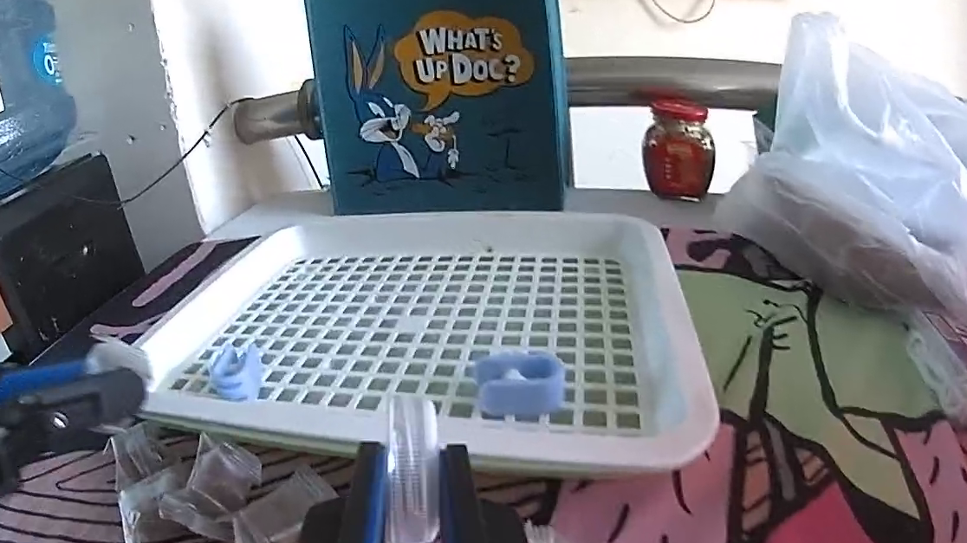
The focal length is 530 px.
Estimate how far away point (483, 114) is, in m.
0.503
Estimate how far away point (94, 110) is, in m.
0.570
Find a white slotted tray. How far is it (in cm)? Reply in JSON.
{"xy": [359, 311], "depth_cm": 35.3}
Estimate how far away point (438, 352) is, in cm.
29.7
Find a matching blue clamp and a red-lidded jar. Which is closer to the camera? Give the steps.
Matching blue clamp: at (513, 382), depth ~ 23.3 cm
Red-lidded jar: at (677, 151), depth ~ 48.0 cm
Depths: 23.3 < 48.0
Answer: matching blue clamp
